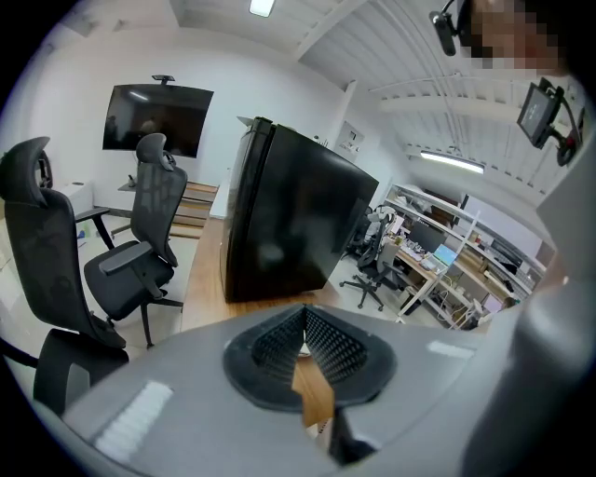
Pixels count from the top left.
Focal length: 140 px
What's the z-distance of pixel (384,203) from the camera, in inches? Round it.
121 in

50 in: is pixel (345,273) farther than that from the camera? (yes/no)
yes

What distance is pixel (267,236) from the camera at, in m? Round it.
0.32 m

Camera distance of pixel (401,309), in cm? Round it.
175 cm

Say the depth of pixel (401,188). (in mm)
2798 mm

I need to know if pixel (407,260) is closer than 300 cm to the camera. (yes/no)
yes

